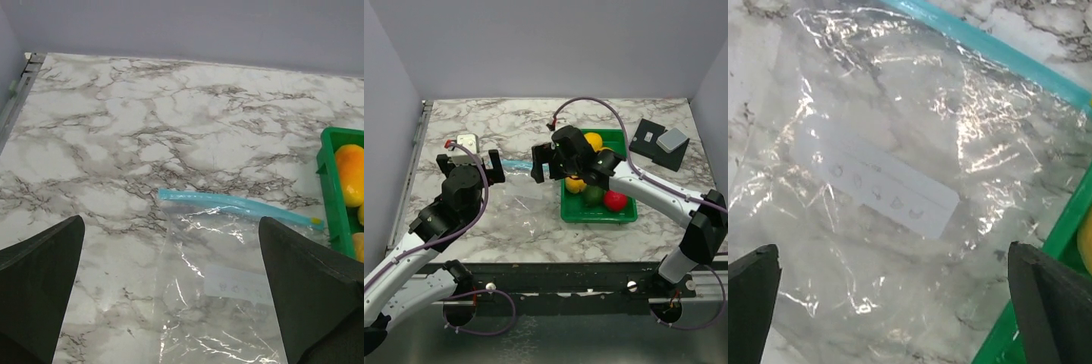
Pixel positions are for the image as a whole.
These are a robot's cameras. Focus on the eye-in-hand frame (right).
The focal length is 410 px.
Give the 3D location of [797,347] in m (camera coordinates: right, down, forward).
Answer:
(-0.104, 0.152, 0.369)

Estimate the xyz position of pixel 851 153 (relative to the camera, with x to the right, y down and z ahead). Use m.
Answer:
(-0.042, -0.020, 0.295)

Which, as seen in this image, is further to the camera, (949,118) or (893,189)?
(949,118)

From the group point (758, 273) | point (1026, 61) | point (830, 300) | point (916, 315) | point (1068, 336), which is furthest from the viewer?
point (830, 300)

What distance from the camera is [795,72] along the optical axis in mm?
374

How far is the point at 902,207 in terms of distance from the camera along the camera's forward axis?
29.5 cm

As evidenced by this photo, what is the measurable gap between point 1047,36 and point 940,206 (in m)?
0.151

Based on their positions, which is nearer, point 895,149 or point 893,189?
point 893,189

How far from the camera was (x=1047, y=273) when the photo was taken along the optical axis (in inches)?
4.29

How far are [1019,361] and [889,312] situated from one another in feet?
0.364

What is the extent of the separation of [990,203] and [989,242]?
0.030 m

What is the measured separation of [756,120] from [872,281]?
0.601 feet

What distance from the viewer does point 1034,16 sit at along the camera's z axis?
0.314 metres

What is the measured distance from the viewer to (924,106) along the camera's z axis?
0.338 metres

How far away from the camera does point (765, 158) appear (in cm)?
38.2

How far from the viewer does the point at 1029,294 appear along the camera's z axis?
0.404 ft

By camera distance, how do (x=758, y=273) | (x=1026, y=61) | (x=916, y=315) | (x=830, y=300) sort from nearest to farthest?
(x=758, y=273), (x=1026, y=61), (x=916, y=315), (x=830, y=300)

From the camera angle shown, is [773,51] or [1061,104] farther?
[773,51]

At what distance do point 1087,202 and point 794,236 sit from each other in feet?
0.815

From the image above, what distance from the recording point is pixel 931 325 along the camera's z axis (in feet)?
1.092

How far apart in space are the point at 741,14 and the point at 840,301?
0.923ft

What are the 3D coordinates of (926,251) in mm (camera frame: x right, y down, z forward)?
(13, 57, 335)

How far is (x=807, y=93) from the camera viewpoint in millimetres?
370
